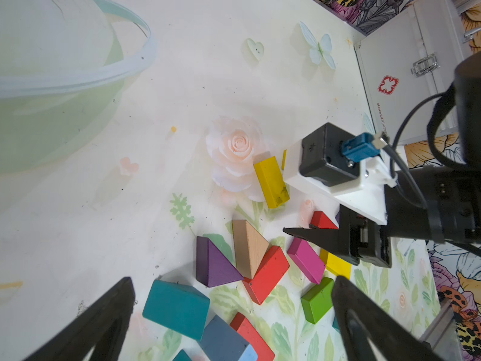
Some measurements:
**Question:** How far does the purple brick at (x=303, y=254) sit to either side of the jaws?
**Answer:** Estimate: 3.6 inches to the right.

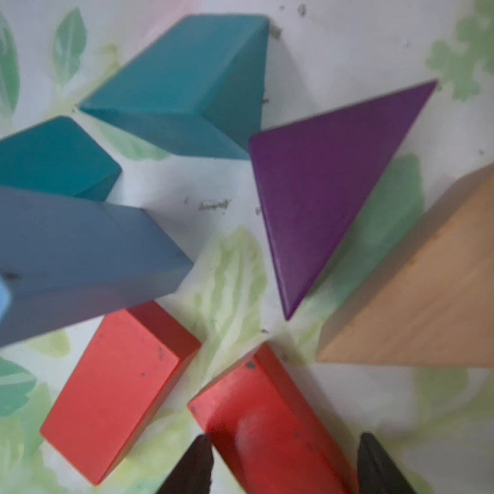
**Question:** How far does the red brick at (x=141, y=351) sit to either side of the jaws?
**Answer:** Estimate: 1.9 inches to the left.

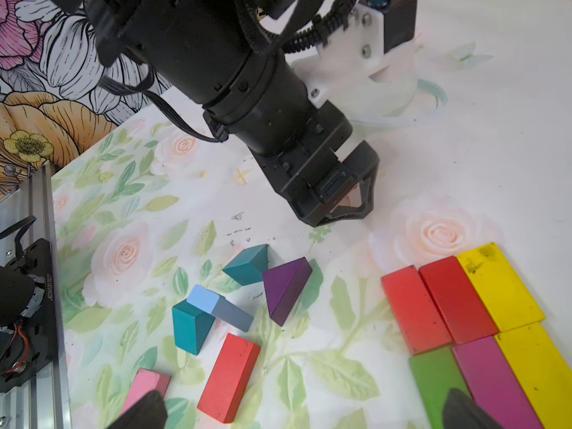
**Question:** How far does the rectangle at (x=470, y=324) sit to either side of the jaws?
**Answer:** Estimate: 4.7 inches to the right.

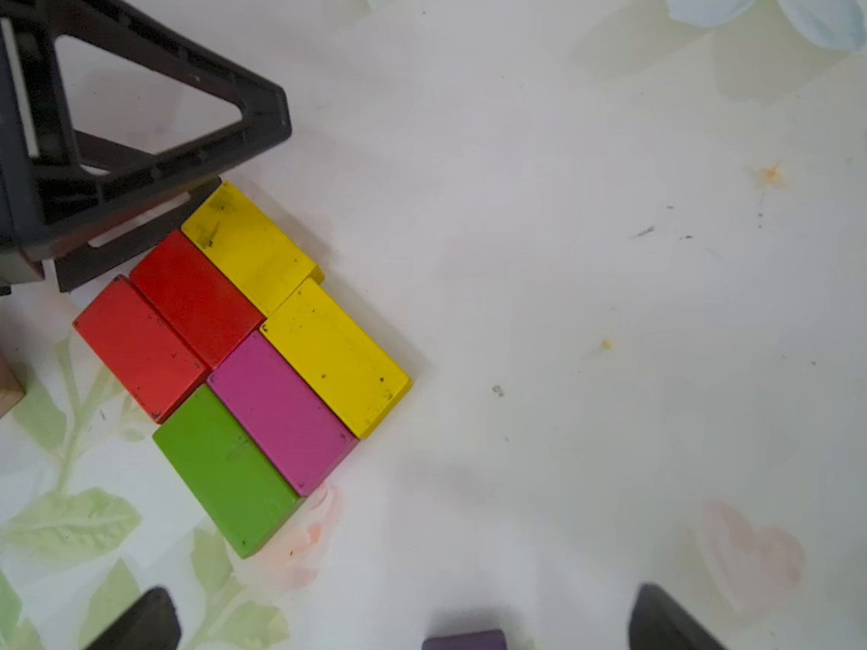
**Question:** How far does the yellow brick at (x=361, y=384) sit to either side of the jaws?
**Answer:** Estimate: 0.7 inches to the left.

